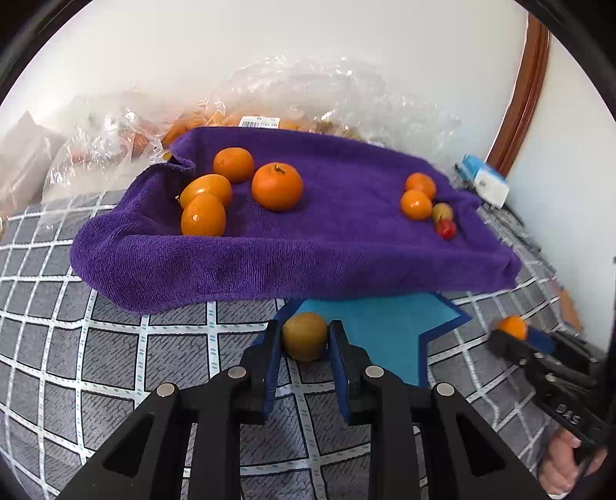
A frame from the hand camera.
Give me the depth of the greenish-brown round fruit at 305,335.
11.0 cm or so.
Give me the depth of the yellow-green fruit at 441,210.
22.3 cm or so.
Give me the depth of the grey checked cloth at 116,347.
9.7 cm or so.
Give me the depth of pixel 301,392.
10.8 cm or so.
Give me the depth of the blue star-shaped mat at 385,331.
14.1 cm or so.
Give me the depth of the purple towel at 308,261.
12.8 cm or so.
